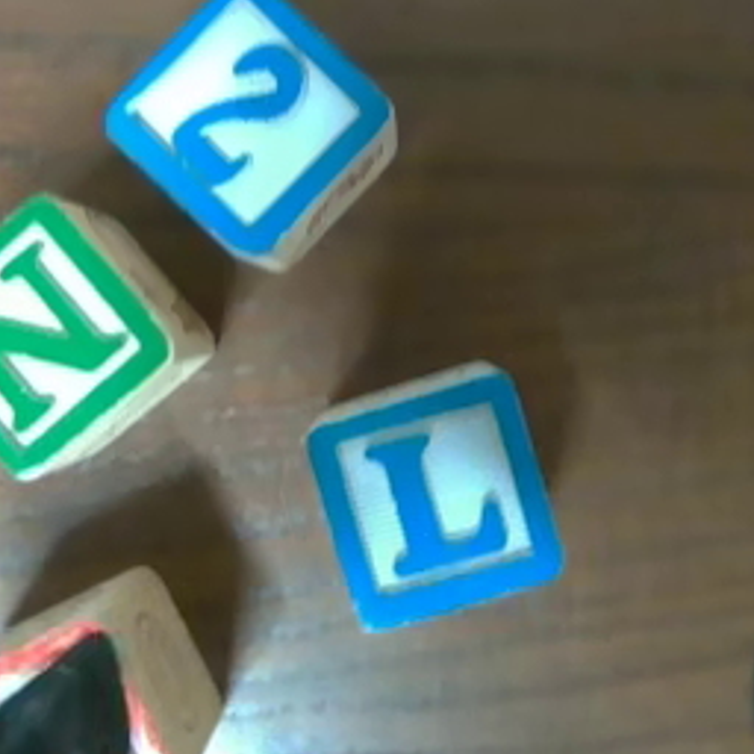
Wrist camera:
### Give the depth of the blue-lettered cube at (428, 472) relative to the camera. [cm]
13.3 cm.

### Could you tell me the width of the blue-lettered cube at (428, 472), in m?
0.030 m.

